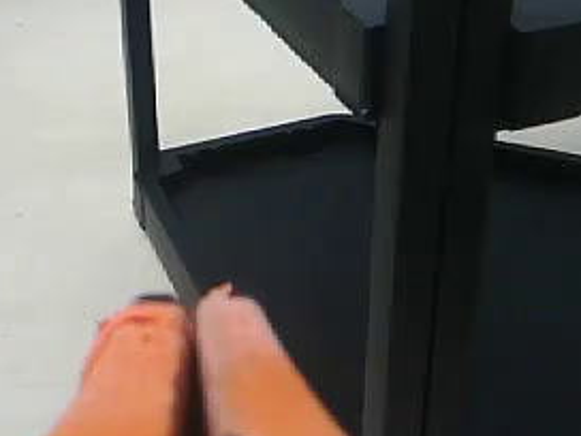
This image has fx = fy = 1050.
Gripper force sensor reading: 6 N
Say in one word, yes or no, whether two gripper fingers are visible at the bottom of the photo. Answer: Yes
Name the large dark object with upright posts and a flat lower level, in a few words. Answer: A shelved rack or cart
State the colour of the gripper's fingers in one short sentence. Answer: The gripper's fingers are orange.
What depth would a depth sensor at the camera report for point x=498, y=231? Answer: 473 mm
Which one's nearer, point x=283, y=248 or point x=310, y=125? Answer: point x=283, y=248
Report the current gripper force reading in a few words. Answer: 6 N
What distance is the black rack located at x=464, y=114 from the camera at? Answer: 208 mm
